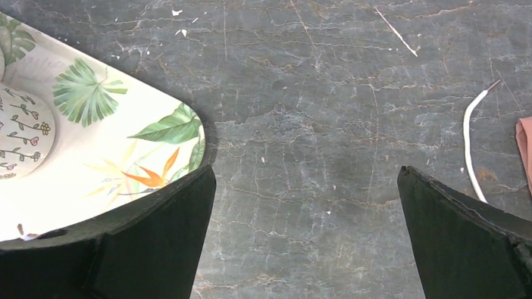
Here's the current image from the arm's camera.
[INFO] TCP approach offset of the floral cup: 10.2 cm
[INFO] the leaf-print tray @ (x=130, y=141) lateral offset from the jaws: Left by 17.0 cm
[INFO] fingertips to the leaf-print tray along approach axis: 11.2 cm
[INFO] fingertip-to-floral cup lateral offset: Left by 23.9 cm
